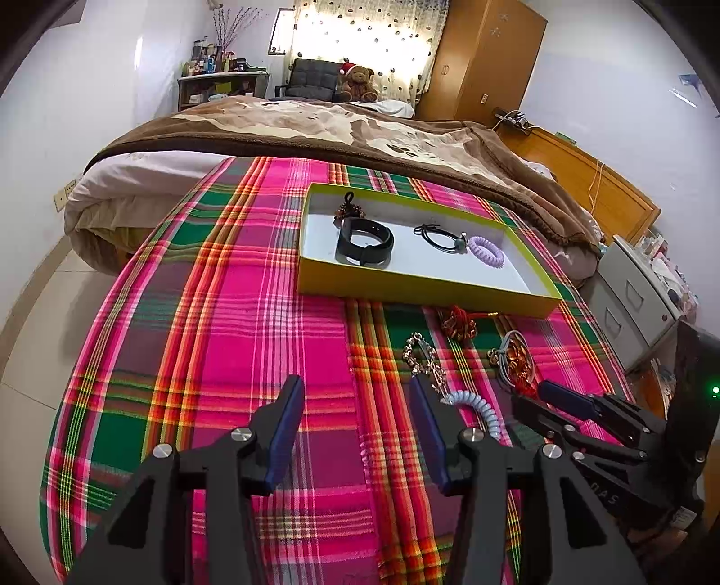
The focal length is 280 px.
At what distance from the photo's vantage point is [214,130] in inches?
22.58

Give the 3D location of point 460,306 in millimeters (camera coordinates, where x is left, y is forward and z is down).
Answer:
(-94, 236, -3)

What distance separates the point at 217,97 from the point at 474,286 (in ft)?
8.318

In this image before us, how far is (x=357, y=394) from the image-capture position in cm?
16.5

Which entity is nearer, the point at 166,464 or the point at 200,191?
the point at 166,464

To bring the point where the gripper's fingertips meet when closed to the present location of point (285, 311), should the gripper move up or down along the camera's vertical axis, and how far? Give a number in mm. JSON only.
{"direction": "up", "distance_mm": 33}

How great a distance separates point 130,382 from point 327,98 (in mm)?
2507

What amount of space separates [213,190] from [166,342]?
23.0cm

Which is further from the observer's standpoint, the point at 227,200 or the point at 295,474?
the point at 227,200

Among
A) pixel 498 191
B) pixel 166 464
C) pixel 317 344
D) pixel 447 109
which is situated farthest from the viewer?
pixel 447 109

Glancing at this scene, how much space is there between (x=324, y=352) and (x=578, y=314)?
0.357 meters

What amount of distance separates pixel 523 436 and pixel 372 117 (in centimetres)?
183.9

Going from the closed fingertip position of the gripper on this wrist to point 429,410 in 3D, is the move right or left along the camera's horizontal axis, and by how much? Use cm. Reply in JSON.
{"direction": "right", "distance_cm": 2.6}

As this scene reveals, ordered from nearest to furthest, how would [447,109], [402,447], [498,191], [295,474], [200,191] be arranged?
1. [295,474]
2. [402,447]
3. [200,191]
4. [498,191]
5. [447,109]

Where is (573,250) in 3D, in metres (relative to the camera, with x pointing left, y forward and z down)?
(-0.718, 0.690, -0.196)

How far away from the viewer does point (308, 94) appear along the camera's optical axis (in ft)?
5.953

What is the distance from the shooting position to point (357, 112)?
4.725 feet

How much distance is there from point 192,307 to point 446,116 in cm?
227.1

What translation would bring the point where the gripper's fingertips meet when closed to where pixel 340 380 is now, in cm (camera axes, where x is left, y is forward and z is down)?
(0.9, 3.9, 0.9)

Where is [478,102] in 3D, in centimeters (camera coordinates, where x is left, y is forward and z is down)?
(-91.7, 149.0, -155.5)

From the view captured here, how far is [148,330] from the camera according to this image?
0.502 feet

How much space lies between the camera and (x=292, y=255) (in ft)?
0.794

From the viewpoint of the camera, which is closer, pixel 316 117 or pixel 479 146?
pixel 316 117

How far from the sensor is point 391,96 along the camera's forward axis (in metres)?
2.023

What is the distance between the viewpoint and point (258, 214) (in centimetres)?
27.7

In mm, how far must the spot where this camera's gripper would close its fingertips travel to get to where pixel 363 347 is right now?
60

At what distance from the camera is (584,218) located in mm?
777
